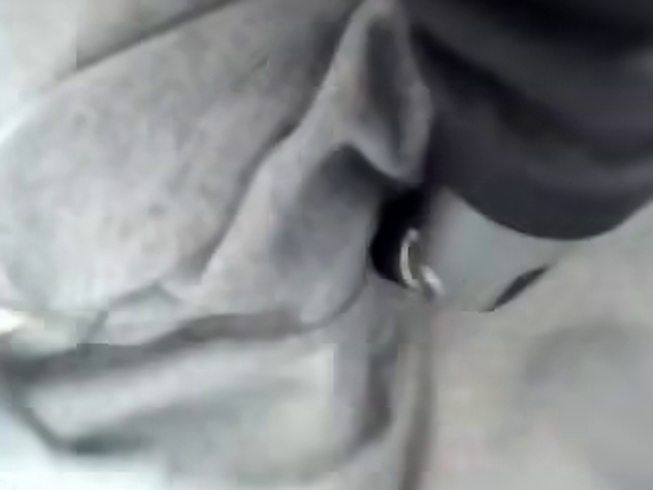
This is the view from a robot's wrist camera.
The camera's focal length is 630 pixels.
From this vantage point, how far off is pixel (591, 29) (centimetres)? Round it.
6
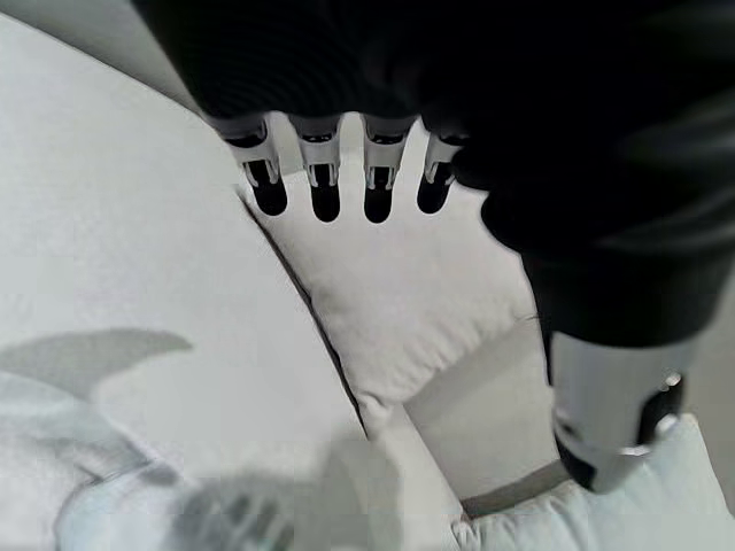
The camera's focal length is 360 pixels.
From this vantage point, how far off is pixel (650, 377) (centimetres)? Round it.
7
